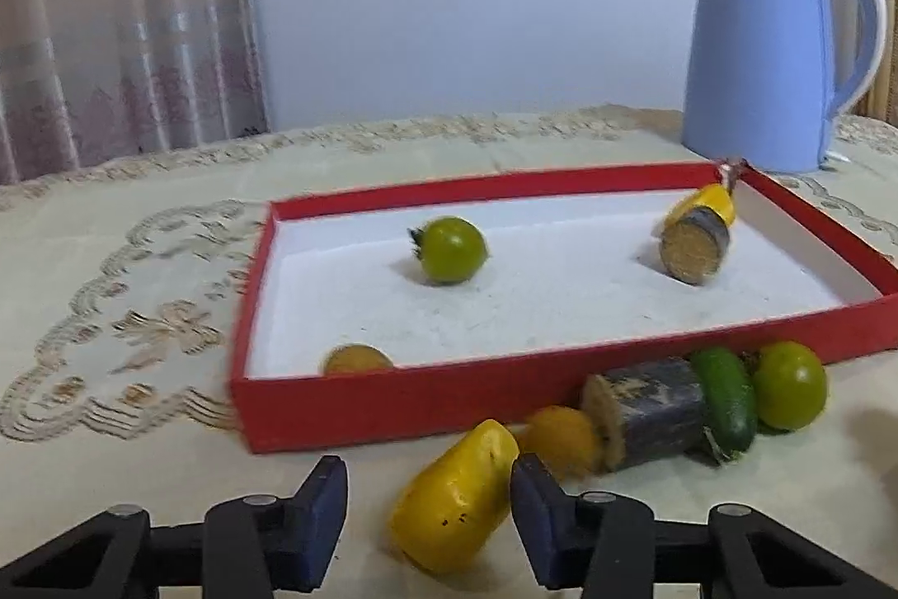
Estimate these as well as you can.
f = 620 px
> Which is nearer to bumping into the top border of the picture: the yellow fruit near [453, 505] or the green tomato near [449, 245]?
The green tomato
> Suppose a depth-based mist overlay is applied to the picture. Which of the green tomato near [449, 245] or the yellow fruit near [453, 505] would be hidden more by the mist?
The green tomato
